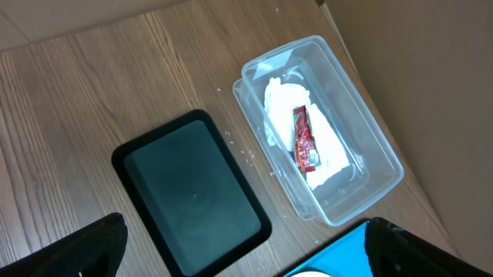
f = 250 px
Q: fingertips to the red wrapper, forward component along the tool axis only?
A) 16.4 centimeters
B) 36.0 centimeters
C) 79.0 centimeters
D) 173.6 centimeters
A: B
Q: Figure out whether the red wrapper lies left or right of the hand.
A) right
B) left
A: A
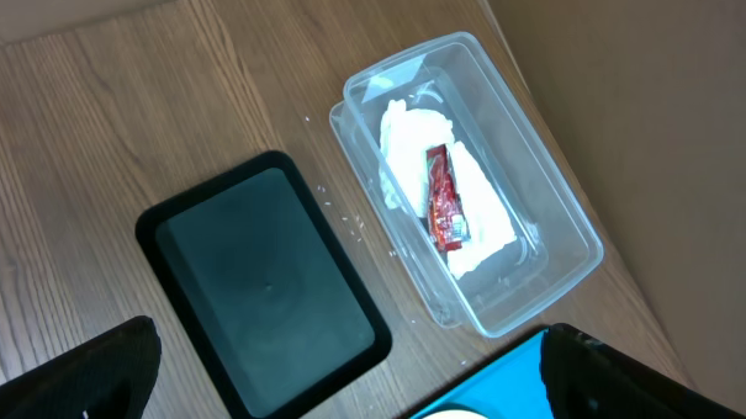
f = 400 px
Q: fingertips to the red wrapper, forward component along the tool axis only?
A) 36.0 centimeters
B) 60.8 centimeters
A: A
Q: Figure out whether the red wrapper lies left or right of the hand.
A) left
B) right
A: B
